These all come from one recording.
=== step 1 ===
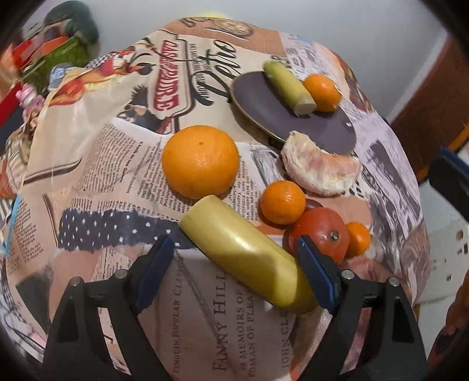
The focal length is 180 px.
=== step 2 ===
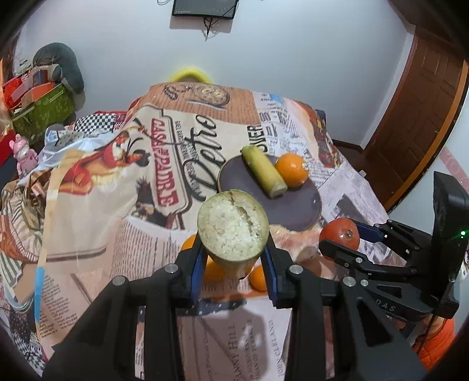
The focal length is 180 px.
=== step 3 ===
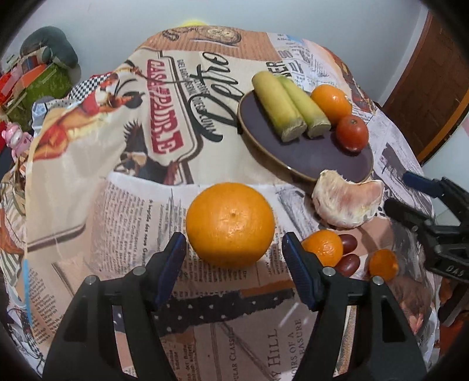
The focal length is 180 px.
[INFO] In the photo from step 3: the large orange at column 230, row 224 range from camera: 11cm
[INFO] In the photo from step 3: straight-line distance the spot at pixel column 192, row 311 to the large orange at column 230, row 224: 7cm
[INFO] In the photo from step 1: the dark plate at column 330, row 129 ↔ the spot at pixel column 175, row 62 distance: 30cm
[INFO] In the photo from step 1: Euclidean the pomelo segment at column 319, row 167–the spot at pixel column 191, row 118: 15cm
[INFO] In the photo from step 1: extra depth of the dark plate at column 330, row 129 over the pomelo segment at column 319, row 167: 7cm
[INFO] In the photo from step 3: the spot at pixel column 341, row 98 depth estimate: 19cm
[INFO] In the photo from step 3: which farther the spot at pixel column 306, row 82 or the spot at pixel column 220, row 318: the spot at pixel column 306, row 82
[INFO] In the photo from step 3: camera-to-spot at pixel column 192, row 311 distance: 11cm
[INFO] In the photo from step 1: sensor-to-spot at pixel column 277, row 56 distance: 35cm
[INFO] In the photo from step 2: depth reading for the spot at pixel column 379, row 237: 15cm
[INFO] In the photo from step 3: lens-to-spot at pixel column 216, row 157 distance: 18cm
